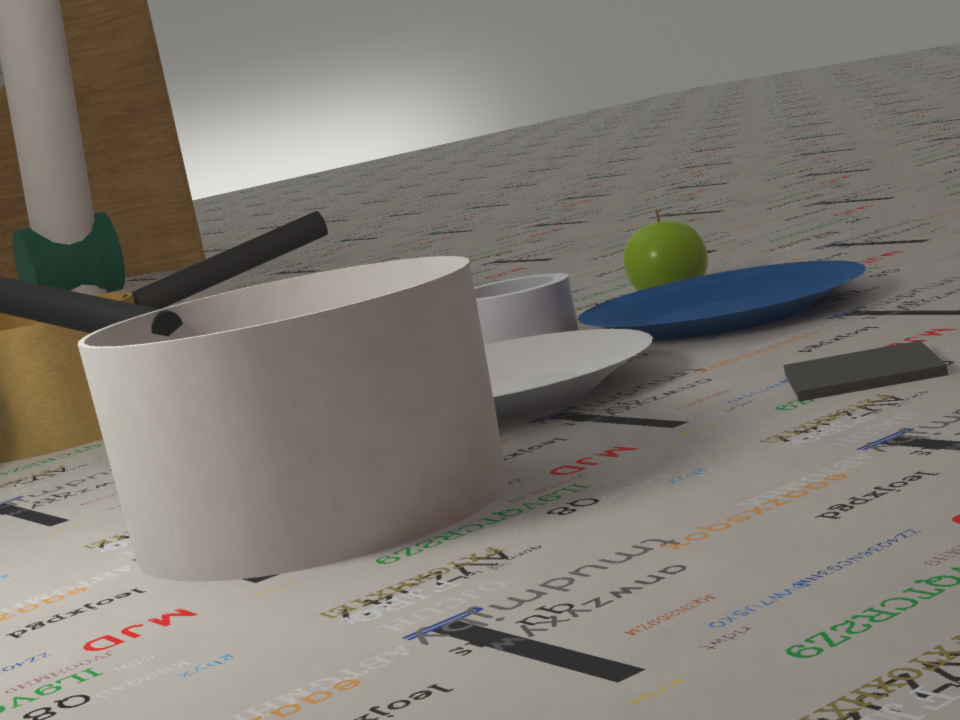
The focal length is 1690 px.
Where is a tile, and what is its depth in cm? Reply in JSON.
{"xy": [864, 370], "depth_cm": 93.1}
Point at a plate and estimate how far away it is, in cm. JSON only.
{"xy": [723, 299], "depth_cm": 129.0}
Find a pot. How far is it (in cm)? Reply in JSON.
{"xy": [289, 414], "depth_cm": 76.3}
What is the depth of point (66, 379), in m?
1.235
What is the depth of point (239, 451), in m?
0.767
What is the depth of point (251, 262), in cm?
135.6
